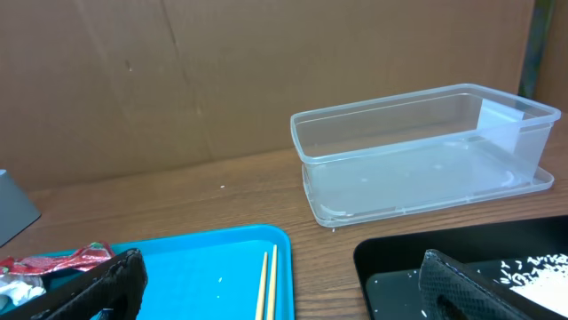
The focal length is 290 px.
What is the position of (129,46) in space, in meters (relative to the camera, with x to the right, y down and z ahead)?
(-0.286, -0.210, 0.536)

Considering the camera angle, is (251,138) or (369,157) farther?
(251,138)

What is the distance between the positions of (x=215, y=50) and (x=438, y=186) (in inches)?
17.47

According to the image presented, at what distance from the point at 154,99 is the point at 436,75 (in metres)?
0.573

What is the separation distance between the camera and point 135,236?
442 millimetres

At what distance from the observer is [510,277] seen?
10.75 inches

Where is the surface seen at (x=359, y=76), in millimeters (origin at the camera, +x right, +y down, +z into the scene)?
(157, -166, 576)

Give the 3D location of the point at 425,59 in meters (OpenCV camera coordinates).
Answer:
(0.285, -0.197, 0.566)

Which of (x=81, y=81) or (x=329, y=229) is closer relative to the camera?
(x=329, y=229)

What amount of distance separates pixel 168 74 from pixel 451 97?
0.521 m

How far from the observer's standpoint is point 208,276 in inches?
13.46

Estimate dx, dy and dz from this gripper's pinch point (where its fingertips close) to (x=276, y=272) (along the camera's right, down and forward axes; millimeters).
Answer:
(-6, 93, 229)

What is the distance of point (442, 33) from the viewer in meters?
0.547

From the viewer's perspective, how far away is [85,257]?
375 mm

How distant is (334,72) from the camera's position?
0.572 m

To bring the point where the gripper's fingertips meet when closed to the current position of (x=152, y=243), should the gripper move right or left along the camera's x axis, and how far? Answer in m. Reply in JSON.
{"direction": "left", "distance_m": 0.178}

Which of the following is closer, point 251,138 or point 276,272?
point 276,272

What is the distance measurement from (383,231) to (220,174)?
34.2 centimetres

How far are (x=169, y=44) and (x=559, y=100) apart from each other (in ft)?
2.504

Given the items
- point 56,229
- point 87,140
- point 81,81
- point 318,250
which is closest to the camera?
point 318,250

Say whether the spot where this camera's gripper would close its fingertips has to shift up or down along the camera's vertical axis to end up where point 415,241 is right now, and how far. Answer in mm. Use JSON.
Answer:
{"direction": "down", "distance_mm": 48}

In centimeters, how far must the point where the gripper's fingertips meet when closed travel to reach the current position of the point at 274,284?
23.6

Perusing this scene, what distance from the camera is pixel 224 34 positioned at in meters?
0.533

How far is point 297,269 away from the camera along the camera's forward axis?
33.1 centimetres

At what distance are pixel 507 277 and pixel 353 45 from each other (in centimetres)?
43.9

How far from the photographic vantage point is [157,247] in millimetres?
394

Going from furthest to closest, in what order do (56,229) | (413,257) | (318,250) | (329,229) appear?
(56,229), (329,229), (318,250), (413,257)
